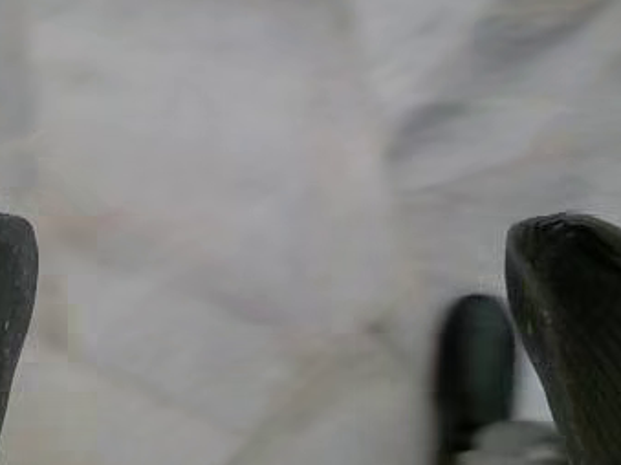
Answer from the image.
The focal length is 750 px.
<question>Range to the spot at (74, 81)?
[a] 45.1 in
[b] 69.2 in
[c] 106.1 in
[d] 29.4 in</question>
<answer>[d]</answer>
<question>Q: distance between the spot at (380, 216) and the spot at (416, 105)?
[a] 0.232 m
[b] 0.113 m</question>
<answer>[b]</answer>
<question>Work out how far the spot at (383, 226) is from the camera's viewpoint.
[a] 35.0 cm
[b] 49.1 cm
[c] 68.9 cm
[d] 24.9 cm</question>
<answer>[c]</answer>
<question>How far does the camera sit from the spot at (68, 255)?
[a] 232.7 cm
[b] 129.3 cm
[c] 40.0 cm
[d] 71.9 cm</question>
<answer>[d]</answer>
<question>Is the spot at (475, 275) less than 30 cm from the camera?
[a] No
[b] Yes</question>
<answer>[a]</answer>
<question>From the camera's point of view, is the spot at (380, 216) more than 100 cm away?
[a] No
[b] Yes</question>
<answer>[a]</answer>
